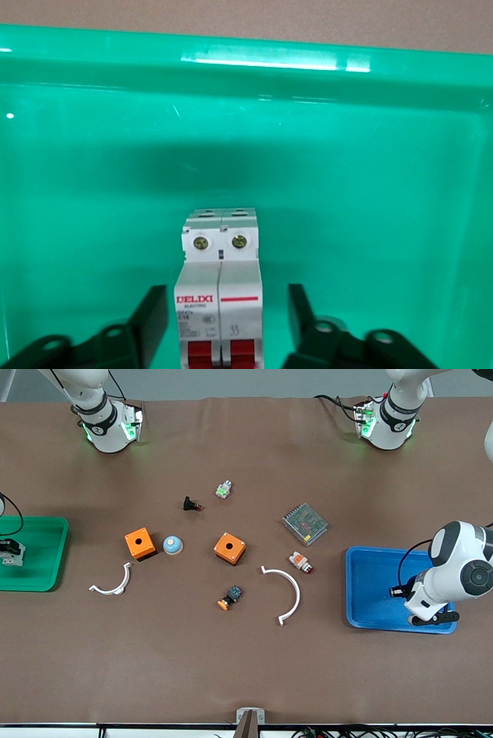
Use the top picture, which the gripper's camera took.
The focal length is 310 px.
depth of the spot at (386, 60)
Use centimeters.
14.0
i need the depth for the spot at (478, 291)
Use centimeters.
17.8
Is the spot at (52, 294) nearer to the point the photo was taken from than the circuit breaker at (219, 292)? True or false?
false
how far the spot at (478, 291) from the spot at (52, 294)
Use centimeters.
25.9
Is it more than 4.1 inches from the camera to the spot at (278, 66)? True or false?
true
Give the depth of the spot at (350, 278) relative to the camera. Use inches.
7.6
